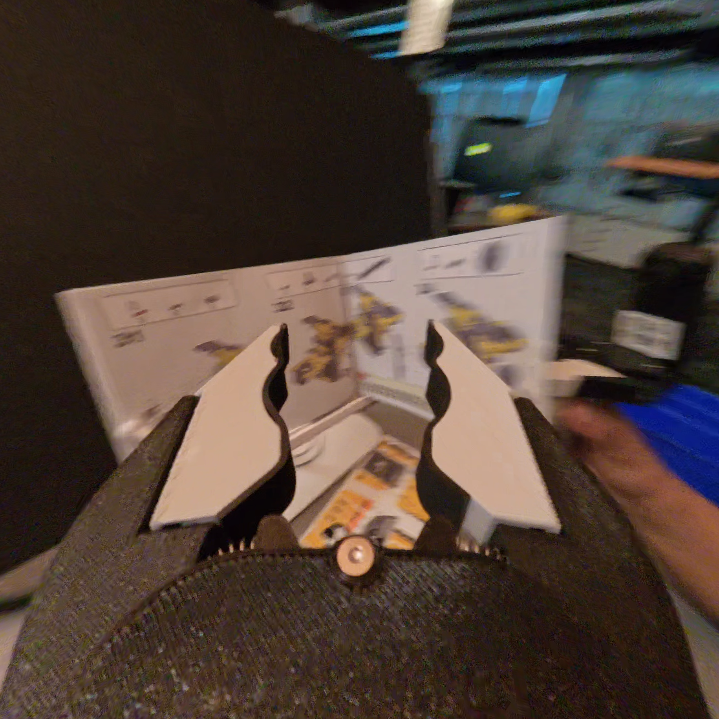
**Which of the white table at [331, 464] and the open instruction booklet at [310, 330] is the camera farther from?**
white table

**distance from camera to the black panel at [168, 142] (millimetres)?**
182

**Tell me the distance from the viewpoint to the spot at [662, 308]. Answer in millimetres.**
225

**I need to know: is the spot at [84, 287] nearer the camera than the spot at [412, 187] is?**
yes

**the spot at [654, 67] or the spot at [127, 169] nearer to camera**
spot at [127, 169]

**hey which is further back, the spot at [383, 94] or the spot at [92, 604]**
spot at [383, 94]

